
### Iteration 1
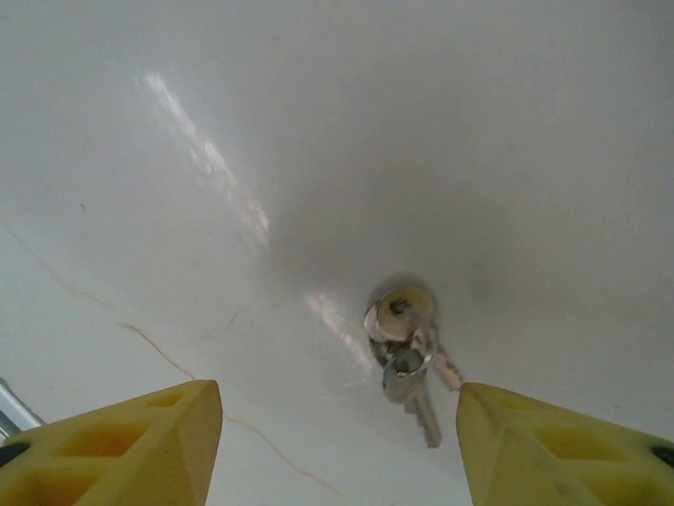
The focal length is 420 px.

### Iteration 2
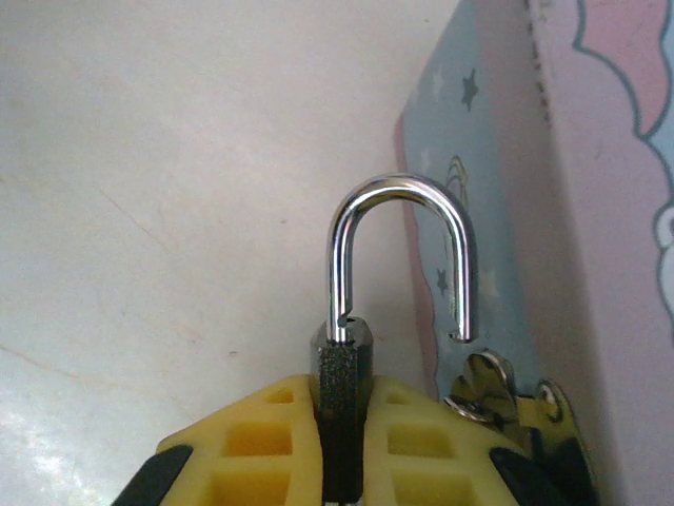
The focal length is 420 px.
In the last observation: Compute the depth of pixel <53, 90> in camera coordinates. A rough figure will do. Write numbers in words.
Twelve centimetres

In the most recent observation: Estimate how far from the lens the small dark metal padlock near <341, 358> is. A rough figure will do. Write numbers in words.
Eight centimetres

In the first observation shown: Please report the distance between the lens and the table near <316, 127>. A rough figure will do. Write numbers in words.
Eleven centimetres

